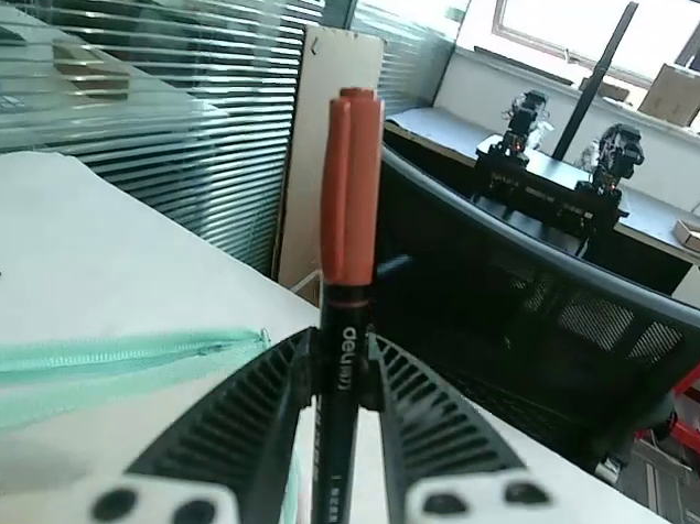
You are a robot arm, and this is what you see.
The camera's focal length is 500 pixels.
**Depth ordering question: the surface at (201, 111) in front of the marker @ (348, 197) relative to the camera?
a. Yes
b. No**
b.

